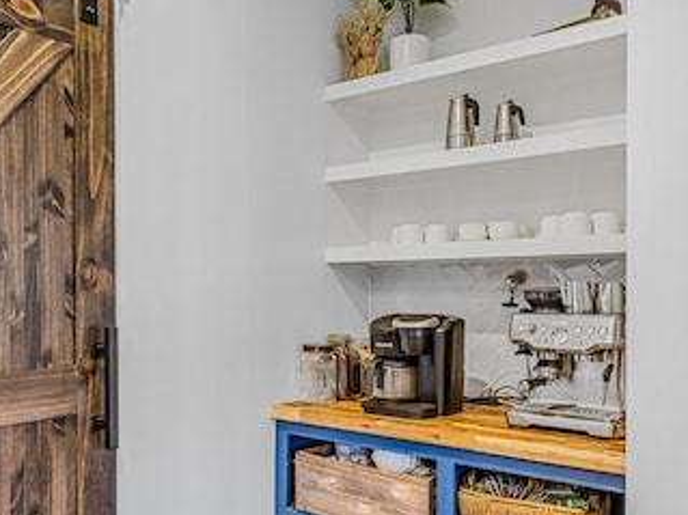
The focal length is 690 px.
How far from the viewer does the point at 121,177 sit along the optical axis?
1.82 m

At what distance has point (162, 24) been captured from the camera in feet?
6.43

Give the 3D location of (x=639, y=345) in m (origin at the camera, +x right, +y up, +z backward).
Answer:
(0.68, -0.21, -1.65)

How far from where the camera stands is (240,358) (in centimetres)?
219

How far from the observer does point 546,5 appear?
8.19 feet

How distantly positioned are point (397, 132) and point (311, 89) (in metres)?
0.41

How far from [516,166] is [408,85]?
46cm

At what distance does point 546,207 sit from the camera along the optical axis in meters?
2.42

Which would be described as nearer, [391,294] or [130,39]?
[130,39]

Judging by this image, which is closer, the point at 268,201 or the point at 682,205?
the point at 682,205

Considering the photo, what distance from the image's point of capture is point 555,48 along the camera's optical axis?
2.08 m

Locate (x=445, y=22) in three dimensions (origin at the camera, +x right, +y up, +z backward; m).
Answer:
(0.38, 0.89, -2.71)

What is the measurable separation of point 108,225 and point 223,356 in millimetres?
602

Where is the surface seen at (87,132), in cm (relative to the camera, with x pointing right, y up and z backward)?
(-63, 31, -168)

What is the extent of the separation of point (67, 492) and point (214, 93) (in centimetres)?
121

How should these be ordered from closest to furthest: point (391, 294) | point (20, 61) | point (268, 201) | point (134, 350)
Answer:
point (20, 61)
point (134, 350)
point (268, 201)
point (391, 294)

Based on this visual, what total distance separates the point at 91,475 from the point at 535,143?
1.54 meters

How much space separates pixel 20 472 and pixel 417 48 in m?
1.87

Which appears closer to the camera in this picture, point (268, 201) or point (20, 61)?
point (20, 61)

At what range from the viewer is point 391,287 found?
2751mm

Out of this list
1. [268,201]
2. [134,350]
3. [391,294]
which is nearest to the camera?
[134,350]

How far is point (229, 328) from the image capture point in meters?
2.14

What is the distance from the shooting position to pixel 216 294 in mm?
2104
